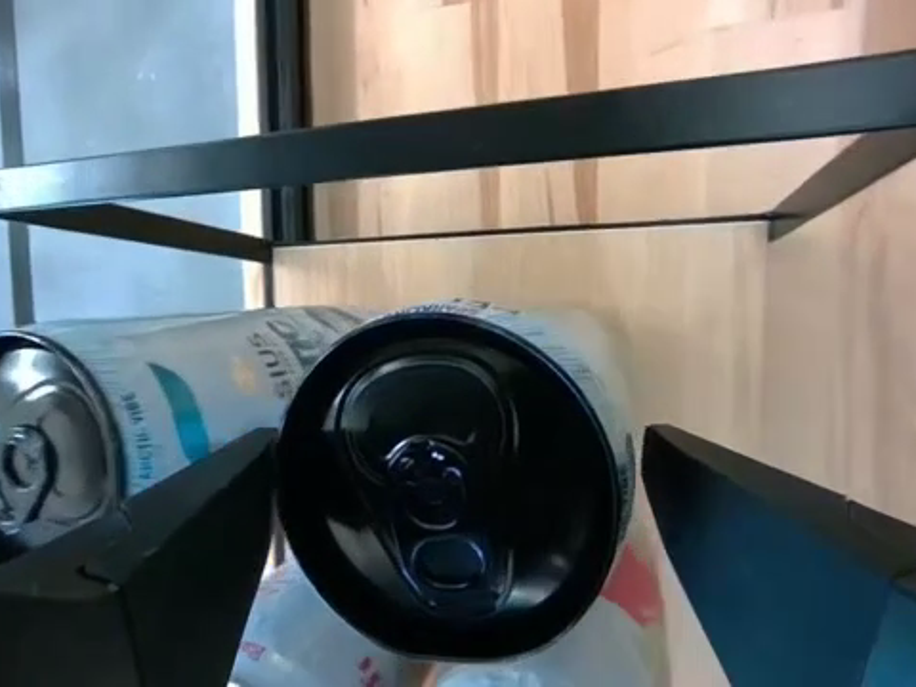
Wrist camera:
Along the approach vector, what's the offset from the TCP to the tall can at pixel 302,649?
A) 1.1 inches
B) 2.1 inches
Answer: A) 1.1 inches
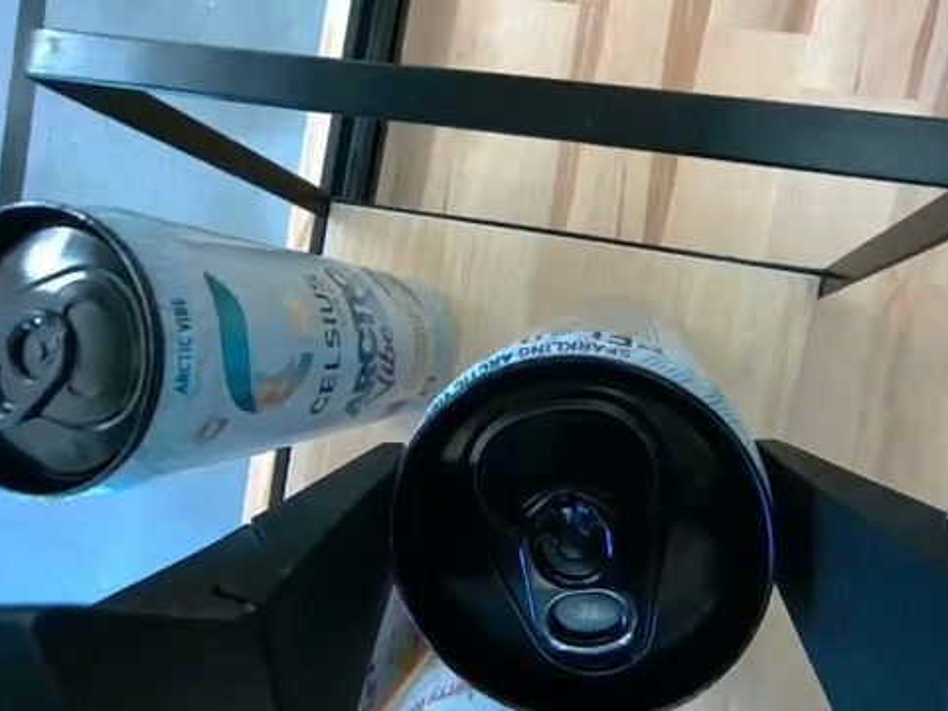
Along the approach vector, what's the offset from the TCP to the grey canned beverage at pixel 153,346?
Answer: 0.2 inches.
